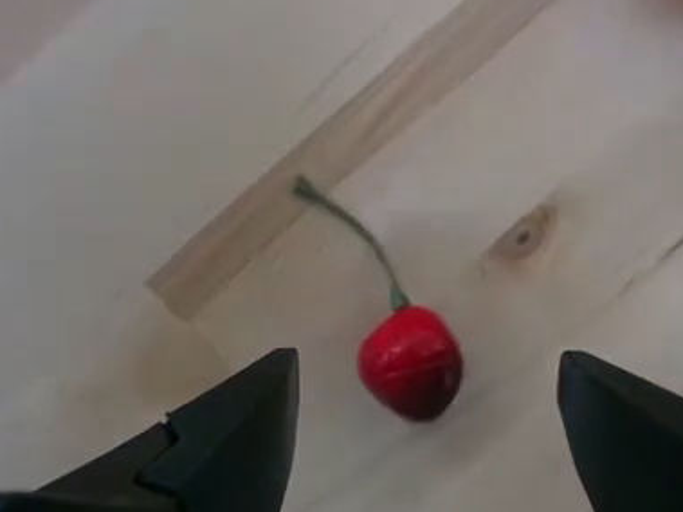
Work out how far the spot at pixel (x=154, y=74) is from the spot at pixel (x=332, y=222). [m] Somewhere around 0.045 meters.
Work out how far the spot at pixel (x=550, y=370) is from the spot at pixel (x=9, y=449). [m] Somewhere around 0.120 meters.
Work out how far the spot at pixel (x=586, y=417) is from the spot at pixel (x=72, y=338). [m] Somewhere around 0.099 meters.
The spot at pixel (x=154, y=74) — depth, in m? Estimated at 0.116 meters.
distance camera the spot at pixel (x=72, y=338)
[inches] I'd say 4.8 inches.
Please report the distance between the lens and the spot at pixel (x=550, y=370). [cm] 13.5 centimeters from the camera.
